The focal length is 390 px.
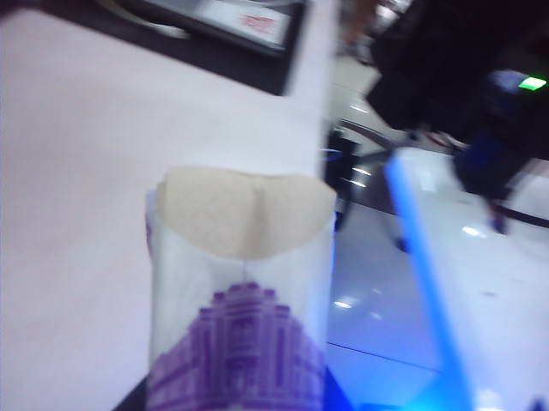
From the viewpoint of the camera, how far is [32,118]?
0.929ft

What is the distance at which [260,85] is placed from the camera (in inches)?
16.09

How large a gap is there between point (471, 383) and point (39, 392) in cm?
24.5

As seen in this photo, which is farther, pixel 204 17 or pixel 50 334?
pixel 204 17

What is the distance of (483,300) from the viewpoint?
0.988 ft

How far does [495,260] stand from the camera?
336 millimetres

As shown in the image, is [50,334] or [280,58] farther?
[280,58]

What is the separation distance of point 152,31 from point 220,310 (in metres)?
0.404

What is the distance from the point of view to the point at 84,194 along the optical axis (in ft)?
0.831

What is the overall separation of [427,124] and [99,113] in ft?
3.432

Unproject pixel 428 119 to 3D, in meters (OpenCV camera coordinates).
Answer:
(0.454, -0.254, 1.147)

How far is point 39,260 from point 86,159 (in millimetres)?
85

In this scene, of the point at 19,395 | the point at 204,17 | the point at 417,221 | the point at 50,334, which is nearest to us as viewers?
the point at 19,395

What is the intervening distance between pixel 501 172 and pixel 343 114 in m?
1.424

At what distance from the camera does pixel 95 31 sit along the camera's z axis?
1.254 feet

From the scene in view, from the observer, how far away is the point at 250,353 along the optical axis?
7.7 centimetres

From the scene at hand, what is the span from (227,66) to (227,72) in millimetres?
11

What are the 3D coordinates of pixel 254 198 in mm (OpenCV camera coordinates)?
(-5, -2, 98)

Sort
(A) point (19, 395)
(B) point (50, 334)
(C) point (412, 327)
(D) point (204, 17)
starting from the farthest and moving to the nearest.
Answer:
(C) point (412, 327) → (D) point (204, 17) → (B) point (50, 334) → (A) point (19, 395)

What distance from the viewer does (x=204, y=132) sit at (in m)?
0.332

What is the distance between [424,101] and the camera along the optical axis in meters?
1.130

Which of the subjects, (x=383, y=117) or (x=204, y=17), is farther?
(x=383, y=117)

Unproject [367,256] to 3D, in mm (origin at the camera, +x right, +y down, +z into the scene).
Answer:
(317, 176, 1324)
